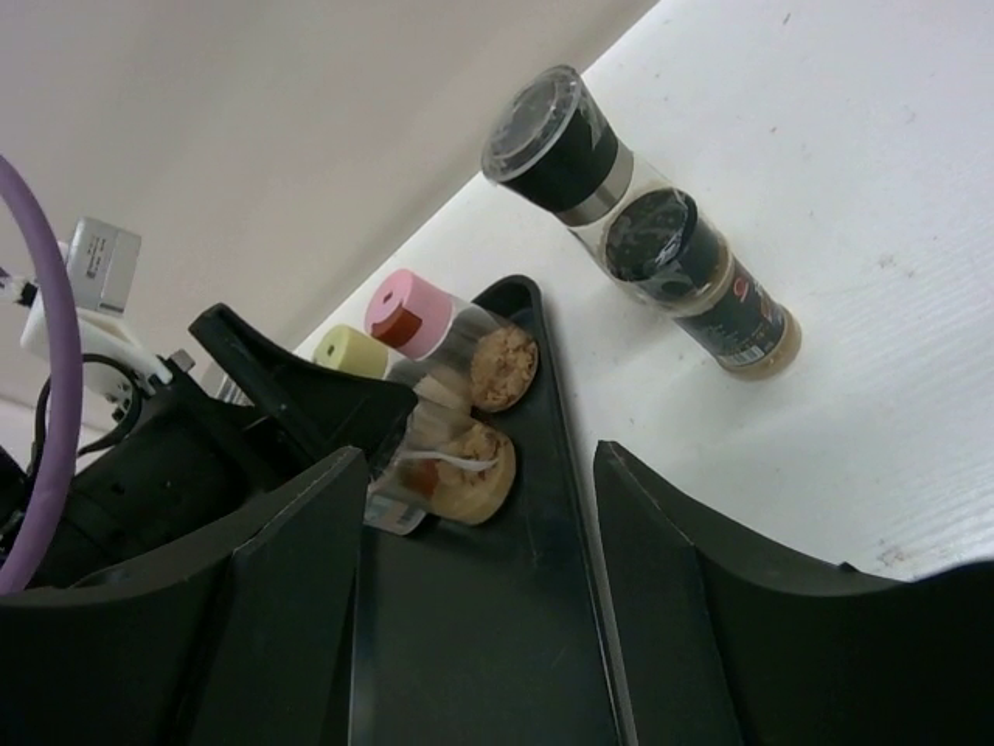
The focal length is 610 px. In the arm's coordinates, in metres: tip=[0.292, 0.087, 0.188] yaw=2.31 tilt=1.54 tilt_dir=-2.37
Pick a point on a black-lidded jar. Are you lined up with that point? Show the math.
Black-lidded jar: at (553, 148)
Spot straight below the gripper: (790, 604)
Error right in the image: about 0.006 m, ignoring height (the point only appears left of the landing spot because of the viewpoint)
Error up in the image: about 0.168 m
Image right, in the arm's axes = (cos(yaw), sin(yaw)) = (cos(2.31), sin(2.31)) = (-0.674, 0.739)
Image up, in the arm's axes = (-sin(yaw), cos(yaw)) = (-0.739, -0.674)
Move = error right * image right + error up * image up = 0.006 * (-0.674, 0.739) + 0.168 * (-0.739, -0.674) = (-0.128, -0.109) m
New position = tip + move = (0.292, 0.087) + (-0.128, -0.109) = (0.164, -0.022) m
Distance to move = sqrt((-0.128)^2 + (-0.109)^2) = 0.168 m
Lined up (within 0.02 m)? 0.168 >= 0.02, so no
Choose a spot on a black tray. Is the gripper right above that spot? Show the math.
Black tray: at (477, 648)
Spot straight below the gripper: (790, 604)
Error right in the image: about -0.181 m
Error up in the image: about 0.016 m, ignoring height (the point only appears below the landing spot because of the viewpoint)
Image right, in the arm's axes = (cos(yaw), sin(yaw)) = (cos(2.31), sin(2.31)) = (-0.674, 0.739)
Image up, in the arm's axes = (-sin(yaw), cos(yaw)) = (-0.739, -0.674)
Move = error right * image right + error up * image up = -0.181 * (-0.674, 0.739) + 0.016 * (-0.739, -0.674) = (0.110, -0.145) m
New position = tip + move = (0.292, 0.087) + (0.110, -0.145) = (0.402, -0.058) m
Distance to move = sqrt(0.110^2 + (-0.145)^2) = 0.182 m
Lined up (within 0.02 m)? 0.182 >= 0.02, so no
